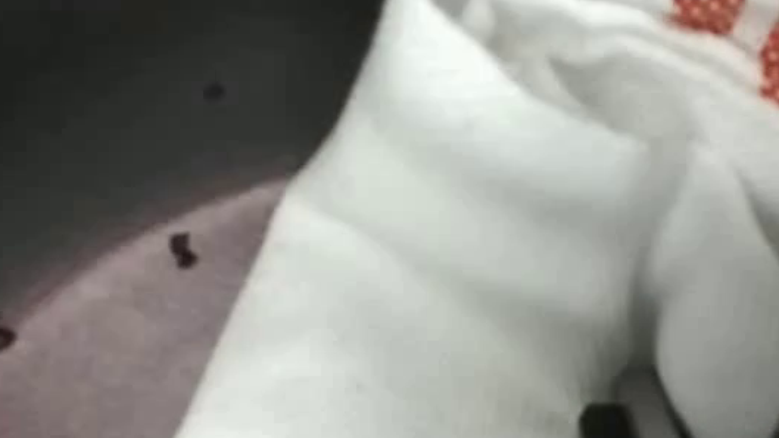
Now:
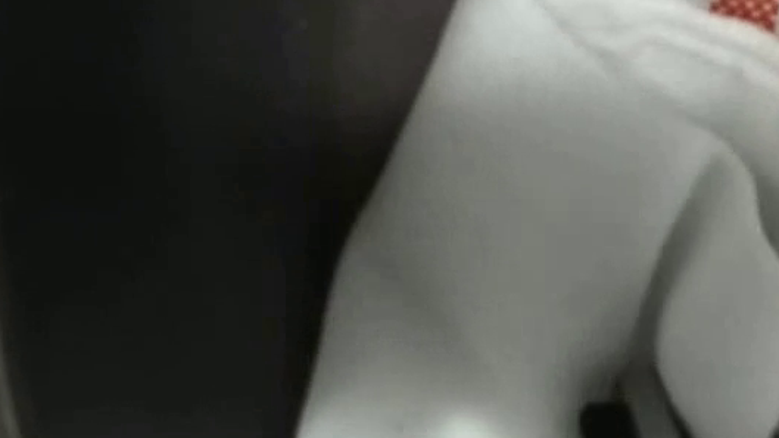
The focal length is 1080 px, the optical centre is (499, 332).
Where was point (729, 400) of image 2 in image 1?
moved
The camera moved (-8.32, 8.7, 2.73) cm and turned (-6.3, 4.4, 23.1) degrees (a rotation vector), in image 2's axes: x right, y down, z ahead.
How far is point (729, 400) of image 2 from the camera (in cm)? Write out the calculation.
In image 1: it moved, so can't triangulate
Depth ≈ 14.7 cm
